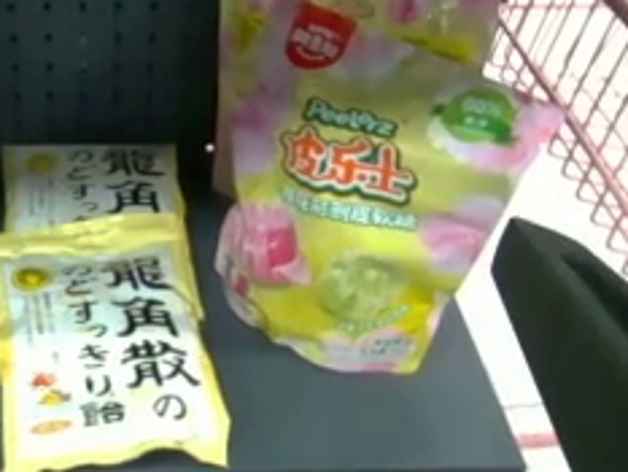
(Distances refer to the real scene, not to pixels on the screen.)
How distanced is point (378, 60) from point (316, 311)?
0.483 ft

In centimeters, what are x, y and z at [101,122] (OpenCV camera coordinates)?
(-15.5, -8.3, 64.1)

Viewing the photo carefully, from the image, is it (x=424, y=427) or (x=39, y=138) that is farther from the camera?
(x=39, y=138)

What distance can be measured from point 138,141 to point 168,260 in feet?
0.42

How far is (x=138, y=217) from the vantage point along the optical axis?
23.37 inches

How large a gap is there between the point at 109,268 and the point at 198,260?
0.229 feet

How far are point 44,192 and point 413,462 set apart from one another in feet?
0.97

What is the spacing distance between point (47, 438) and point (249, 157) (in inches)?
7.88

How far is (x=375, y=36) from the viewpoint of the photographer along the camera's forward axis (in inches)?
20.14

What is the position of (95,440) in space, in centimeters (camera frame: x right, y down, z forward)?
(-11.5, 11.0, 45.7)

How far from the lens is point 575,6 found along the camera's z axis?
583 mm

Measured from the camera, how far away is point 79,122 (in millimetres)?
636

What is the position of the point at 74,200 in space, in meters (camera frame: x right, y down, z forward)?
(-0.164, -0.024, 0.595)

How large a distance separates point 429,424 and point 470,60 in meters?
0.22

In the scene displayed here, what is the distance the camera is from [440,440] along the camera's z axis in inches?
21.29

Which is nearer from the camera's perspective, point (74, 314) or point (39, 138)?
point (74, 314)

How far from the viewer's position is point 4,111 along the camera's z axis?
0.62 meters

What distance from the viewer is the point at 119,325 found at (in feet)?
1.70

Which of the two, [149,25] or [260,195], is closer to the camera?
[260,195]

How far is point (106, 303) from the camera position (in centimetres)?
52.8

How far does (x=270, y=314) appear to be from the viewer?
1.832 feet
